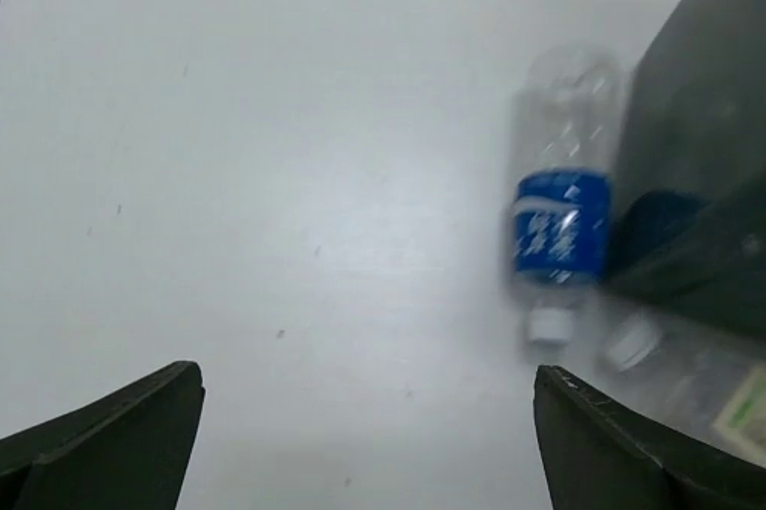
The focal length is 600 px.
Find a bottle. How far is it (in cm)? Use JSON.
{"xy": [568, 102], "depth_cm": 46.9}
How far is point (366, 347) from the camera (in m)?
0.43
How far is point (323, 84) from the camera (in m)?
0.46
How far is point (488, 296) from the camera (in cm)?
44.3
